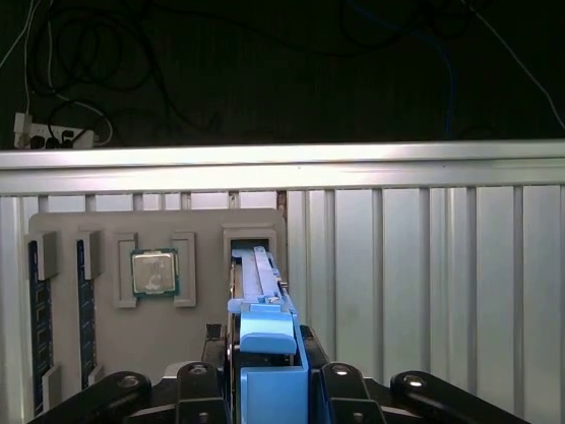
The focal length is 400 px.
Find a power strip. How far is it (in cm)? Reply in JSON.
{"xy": [30, 135], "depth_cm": 114.1}
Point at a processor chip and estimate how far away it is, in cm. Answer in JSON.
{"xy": [154, 274], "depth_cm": 31.3}
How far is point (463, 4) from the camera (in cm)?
115.3
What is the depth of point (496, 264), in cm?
33.4
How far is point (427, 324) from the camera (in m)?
0.335
